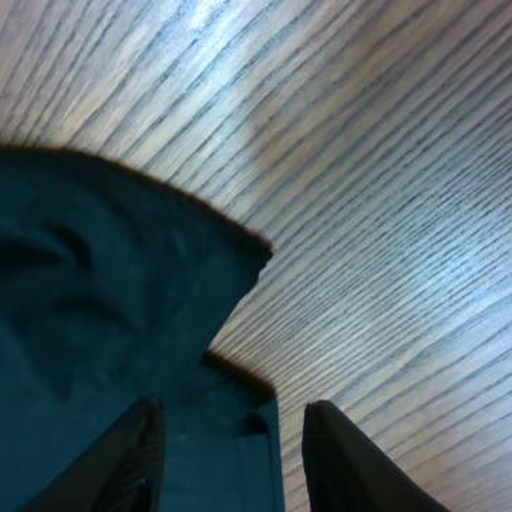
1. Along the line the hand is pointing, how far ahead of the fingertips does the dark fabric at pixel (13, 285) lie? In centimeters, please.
10.9 centimeters
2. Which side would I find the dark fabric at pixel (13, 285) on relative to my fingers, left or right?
left
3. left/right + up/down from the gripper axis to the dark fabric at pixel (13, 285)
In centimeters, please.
left 9.9 centimeters, down 2.7 centimeters
